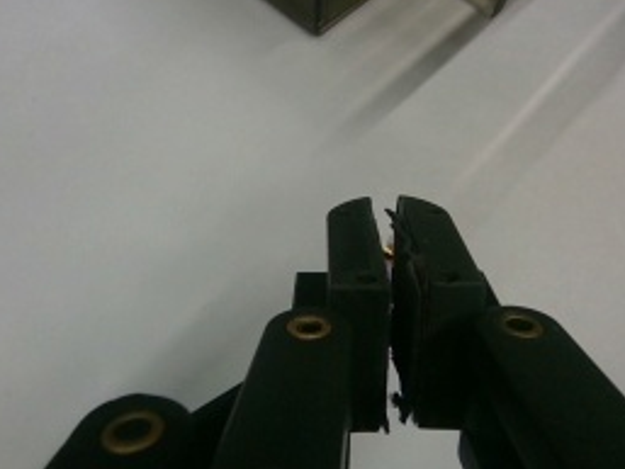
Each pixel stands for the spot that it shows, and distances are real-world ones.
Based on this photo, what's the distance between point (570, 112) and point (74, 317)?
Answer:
9.4 in
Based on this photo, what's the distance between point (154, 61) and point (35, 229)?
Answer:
3.9 in
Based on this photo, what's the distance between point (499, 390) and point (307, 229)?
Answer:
6.3 in
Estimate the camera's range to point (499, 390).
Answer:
2.6 in
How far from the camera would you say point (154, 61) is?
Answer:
10.2 in
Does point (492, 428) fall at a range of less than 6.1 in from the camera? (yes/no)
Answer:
yes
